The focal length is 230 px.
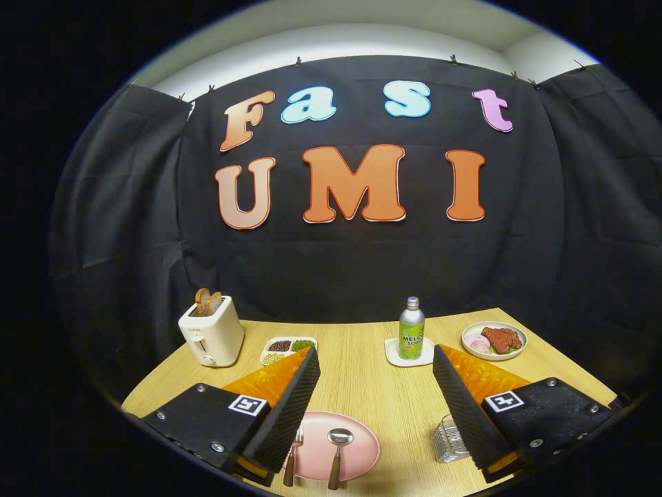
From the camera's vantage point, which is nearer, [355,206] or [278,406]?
[278,406]

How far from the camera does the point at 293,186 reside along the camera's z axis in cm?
80.6

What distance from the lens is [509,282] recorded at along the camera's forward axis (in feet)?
2.31

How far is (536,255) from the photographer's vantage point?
2.072 feet

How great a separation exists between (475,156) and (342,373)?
0.93m

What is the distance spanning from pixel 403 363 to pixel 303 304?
1.648 feet

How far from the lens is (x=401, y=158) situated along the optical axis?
71.6 centimetres

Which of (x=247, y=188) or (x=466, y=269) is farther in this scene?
(x=247, y=188)

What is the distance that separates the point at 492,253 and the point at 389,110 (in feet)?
2.49

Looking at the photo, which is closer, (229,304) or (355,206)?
(229,304)

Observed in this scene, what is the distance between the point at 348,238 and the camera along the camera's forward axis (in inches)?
31.51

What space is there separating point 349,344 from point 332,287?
0.28 meters

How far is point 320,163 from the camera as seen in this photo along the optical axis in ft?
2.53

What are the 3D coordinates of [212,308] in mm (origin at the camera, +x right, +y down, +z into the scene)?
(-330, 175, 531)

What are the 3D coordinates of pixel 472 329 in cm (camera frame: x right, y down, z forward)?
(40.8, 27.7, 53.0)

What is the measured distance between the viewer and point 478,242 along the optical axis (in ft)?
2.35

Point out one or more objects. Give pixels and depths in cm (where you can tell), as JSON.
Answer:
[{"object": "pink plate", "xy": [356, 452]}, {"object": "table", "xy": [369, 386], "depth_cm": 40.9}]

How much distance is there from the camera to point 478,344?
44.8 centimetres
